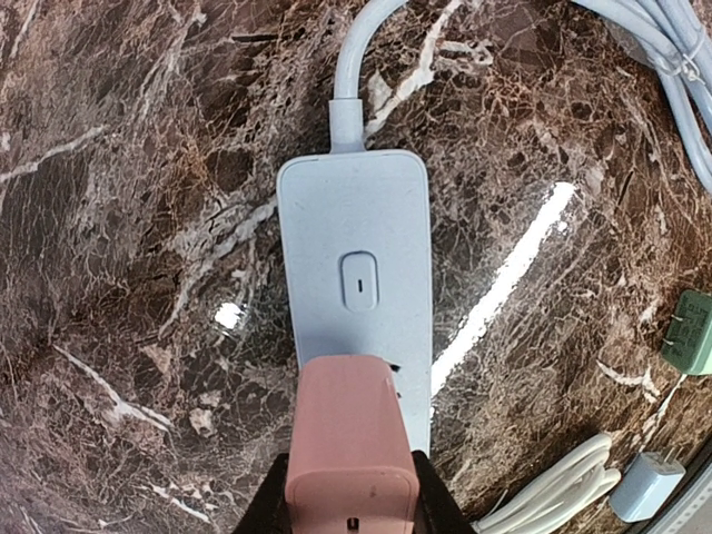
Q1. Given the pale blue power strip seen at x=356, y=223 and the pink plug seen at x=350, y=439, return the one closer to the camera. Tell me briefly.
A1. The pink plug, it seems.

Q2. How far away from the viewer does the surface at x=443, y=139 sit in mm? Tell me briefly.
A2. Around 129mm.

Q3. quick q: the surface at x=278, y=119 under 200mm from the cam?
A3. yes

